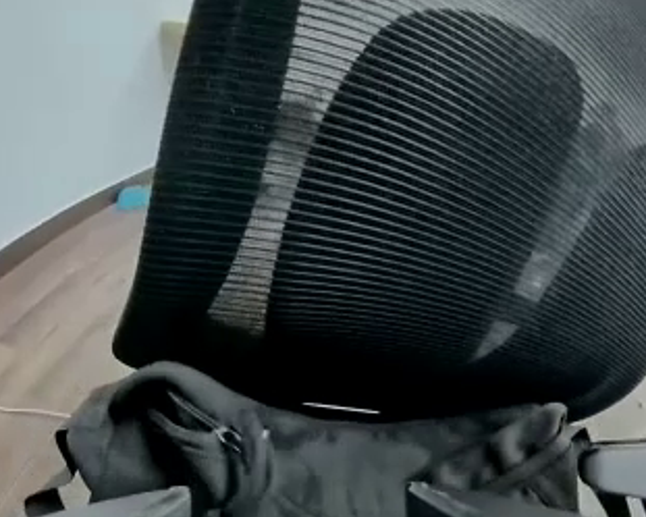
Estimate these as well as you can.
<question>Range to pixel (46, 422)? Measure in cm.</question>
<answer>43.4 cm.</answer>
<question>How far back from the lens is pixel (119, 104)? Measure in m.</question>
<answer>1.002 m.</answer>
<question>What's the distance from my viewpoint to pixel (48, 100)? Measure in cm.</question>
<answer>70.7 cm.</answer>
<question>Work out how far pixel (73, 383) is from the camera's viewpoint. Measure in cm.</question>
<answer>52.9 cm.</answer>
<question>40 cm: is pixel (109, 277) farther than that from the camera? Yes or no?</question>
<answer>Yes.</answer>
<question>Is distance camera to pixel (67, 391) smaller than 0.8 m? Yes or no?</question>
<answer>Yes.</answer>
